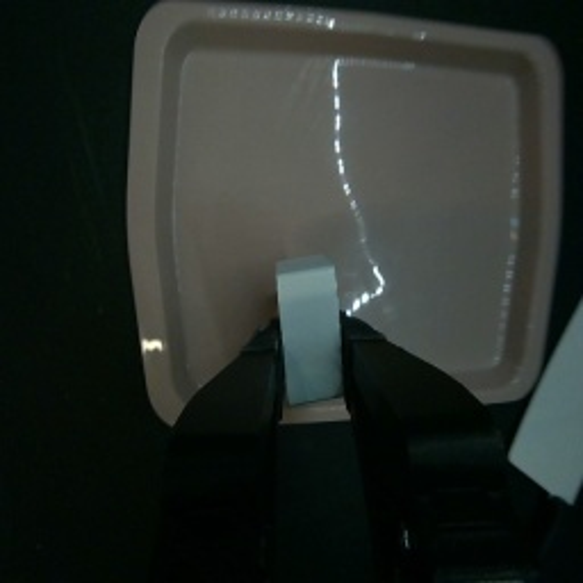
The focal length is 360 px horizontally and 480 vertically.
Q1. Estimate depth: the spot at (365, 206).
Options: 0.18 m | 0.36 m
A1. 0.18 m

